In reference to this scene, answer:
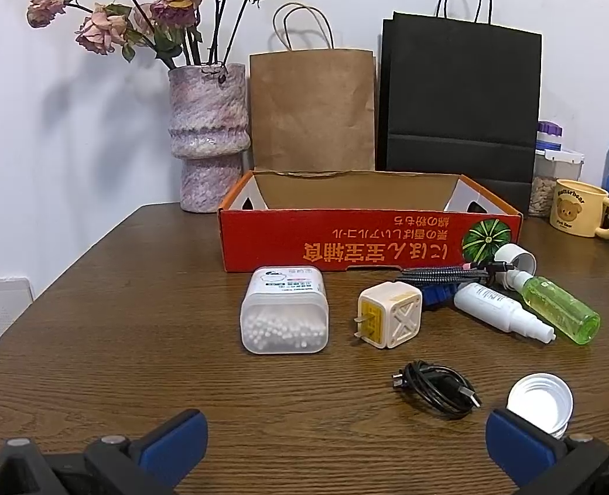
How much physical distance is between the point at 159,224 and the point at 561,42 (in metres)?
0.804

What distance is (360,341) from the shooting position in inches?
13.30

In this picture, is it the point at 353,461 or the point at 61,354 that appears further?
the point at 61,354

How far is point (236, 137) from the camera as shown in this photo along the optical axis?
0.673 metres

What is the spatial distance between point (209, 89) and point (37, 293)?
644mm

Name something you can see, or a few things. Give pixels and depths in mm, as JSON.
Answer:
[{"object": "white spray bottle", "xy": [503, 307], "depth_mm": 337}, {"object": "yellow mug", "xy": [582, 207], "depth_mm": 593}, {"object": "white cap", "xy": [541, 403], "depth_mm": 219}, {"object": "black bag", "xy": [459, 102], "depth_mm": 632}, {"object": "cream plug adapter", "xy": [389, 316], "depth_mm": 313}, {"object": "brown bag", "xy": [312, 108], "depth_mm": 689}]

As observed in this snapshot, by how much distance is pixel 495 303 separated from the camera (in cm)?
34.3

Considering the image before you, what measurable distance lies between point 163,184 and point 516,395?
72.9 cm

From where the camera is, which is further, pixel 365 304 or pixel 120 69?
pixel 120 69

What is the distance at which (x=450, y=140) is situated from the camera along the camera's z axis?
0.652 m

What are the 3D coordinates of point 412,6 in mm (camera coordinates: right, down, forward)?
(178, -436, 678)

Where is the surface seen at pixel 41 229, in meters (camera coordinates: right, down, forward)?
(-0.579, -0.056, 0.837)

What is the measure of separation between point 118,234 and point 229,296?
0.986ft

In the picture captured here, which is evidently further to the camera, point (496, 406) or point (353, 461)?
point (496, 406)

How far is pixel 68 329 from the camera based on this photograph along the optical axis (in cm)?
36.5

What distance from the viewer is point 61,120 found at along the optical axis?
2.488ft

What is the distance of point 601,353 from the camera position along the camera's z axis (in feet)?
0.998

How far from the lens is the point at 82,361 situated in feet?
1.038
